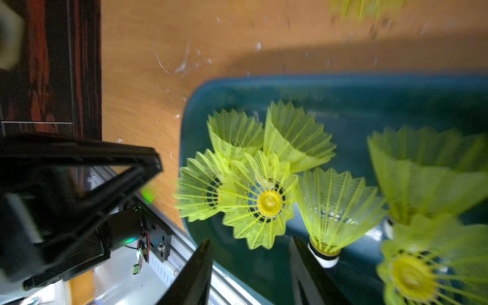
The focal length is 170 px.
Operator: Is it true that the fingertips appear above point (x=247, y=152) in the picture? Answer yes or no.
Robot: No
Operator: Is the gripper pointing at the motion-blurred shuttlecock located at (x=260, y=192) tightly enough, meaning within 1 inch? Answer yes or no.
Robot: Yes
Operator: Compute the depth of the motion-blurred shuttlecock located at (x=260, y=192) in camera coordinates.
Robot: 5.8 inches
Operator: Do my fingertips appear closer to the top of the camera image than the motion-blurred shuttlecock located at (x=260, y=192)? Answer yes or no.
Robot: No
